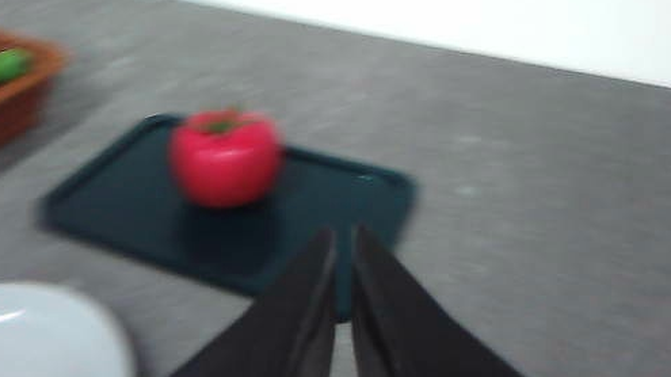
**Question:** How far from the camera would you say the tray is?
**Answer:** About 48.2 cm.

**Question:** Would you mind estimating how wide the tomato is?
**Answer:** About 8.4 cm.

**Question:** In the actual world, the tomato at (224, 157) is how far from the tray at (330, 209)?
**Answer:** About 9.6 cm.

